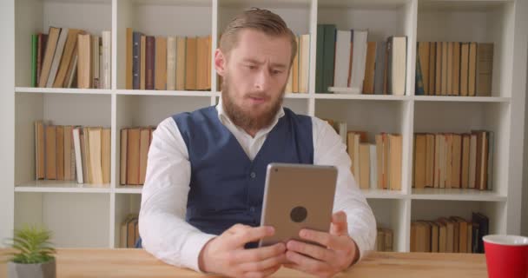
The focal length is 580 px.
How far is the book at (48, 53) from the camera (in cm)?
272.9
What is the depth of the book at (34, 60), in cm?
273.6
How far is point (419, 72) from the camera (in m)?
2.753
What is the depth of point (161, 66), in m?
2.766
